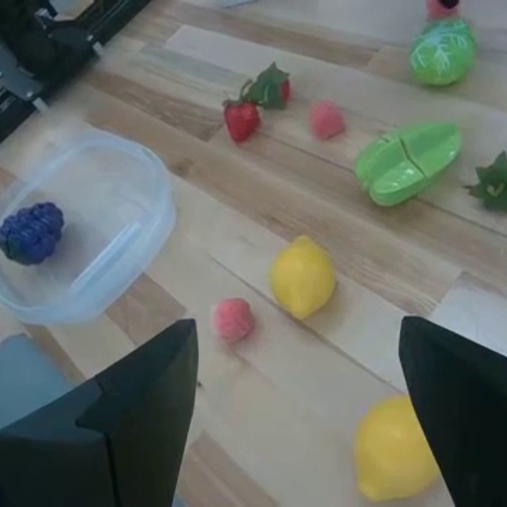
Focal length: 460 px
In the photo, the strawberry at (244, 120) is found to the left of the gripper.
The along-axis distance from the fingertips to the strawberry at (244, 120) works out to 329 millimetres.
